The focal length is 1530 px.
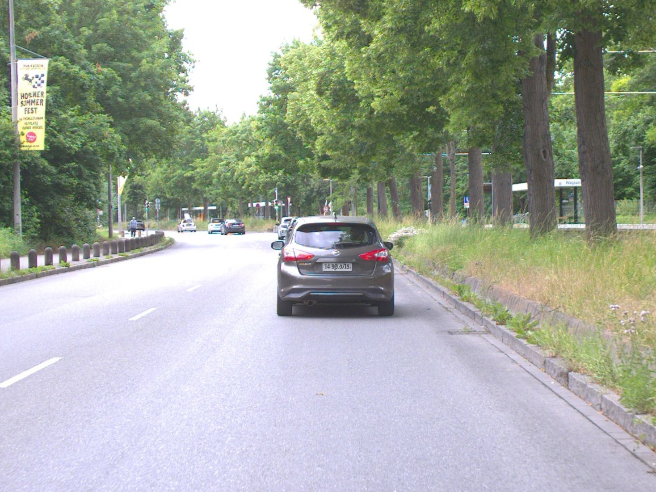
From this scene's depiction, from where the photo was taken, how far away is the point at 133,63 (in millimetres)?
78837

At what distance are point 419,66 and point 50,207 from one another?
35.3 meters

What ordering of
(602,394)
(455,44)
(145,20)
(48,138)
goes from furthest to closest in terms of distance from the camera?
(145,20), (48,138), (455,44), (602,394)

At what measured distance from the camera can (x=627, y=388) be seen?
11.5 m

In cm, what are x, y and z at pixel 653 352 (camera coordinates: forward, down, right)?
(1102, 76, 234)

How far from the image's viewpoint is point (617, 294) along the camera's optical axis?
15.4m

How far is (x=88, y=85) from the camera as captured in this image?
69022 mm

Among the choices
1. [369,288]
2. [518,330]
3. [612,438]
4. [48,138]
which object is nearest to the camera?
[612,438]

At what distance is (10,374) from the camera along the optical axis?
47.6ft

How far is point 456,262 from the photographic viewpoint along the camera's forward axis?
3394 centimetres

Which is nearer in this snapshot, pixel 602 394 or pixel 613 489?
pixel 613 489

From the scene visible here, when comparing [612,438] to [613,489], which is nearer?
[613,489]

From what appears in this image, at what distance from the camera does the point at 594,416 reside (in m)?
11.7

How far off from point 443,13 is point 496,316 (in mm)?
5920

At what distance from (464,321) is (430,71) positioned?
31.3 ft

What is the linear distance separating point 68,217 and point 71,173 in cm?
708

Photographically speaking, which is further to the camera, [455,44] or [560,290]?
[455,44]

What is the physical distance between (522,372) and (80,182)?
5064cm

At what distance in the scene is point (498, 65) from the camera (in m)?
27.9

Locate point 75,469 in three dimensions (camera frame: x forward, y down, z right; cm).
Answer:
(925, 134, -152)

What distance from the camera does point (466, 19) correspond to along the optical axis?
26173 millimetres

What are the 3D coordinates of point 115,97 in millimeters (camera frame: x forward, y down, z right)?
(79896, -7703, -11062)

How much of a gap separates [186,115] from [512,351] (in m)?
63.9
